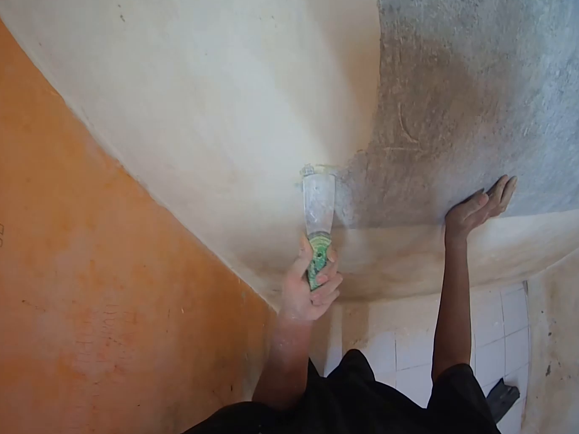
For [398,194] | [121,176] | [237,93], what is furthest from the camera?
[398,194]

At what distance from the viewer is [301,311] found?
1.141 feet

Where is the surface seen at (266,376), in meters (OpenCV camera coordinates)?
(-0.031, 0.272, 0.381)

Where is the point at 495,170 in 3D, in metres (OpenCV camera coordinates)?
(0.318, -0.068, 0.298)

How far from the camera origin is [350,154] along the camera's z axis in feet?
0.947

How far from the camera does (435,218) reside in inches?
17.19

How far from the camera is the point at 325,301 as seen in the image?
13.87 inches

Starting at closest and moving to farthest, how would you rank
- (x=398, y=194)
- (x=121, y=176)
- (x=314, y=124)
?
(x=314, y=124) < (x=121, y=176) < (x=398, y=194)

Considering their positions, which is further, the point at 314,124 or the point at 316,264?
the point at 316,264

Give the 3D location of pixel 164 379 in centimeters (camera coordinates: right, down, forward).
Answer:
(-19.7, 27.6, 33.4)

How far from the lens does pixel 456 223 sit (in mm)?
395

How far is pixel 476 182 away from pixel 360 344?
1.361 m

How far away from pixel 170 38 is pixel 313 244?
28.0cm

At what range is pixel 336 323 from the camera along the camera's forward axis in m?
1.454

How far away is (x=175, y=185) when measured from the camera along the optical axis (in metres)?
0.340

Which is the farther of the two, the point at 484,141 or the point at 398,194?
the point at 398,194

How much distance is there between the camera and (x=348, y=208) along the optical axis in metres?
0.408

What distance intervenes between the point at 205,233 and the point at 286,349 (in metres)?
0.273

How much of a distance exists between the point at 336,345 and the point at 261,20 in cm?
153.1

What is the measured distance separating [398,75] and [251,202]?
0.892 feet

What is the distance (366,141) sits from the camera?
270 mm

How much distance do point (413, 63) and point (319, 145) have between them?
136mm
